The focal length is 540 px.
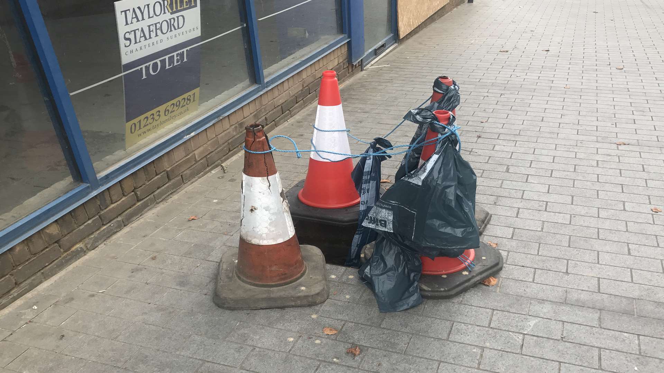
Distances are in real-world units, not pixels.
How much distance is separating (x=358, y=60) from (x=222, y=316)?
20.3 feet

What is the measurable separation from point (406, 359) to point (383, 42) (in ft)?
25.6

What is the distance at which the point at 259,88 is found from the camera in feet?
21.0

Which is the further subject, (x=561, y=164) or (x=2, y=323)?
(x=561, y=164)

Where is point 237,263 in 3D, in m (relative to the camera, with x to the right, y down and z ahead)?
(-0.69, 0.56, 3.96)

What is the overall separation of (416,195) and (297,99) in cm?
425

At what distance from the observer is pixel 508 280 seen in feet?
12.7

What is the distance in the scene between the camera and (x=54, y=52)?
3953 mm

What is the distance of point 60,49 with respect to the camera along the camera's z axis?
4324 millimetres

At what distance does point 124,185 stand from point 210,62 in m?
1.76

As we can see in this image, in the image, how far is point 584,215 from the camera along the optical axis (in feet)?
15.2

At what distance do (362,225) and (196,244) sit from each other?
1.44 meters

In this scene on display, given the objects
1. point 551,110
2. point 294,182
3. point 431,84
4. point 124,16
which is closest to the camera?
point 124,16

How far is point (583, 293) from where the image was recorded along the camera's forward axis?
3686 mm

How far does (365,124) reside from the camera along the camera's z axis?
6.88 meters

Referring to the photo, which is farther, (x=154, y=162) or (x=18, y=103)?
(x=154, y=162)

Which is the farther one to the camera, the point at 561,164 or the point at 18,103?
the point at 561,164

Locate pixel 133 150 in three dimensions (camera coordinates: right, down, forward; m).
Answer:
(-1.77, -0.32, 4.83)

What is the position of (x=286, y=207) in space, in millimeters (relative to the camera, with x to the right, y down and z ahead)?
(-315, 145, 3760)

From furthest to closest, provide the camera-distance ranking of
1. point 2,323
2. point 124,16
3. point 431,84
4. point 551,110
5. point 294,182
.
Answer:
point 431,84 → point 551,110 → point 294,182 → point 124,16 → point 2,323

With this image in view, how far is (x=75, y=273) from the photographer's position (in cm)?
418

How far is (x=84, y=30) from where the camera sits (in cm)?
516

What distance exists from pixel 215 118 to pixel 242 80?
2.66 feet
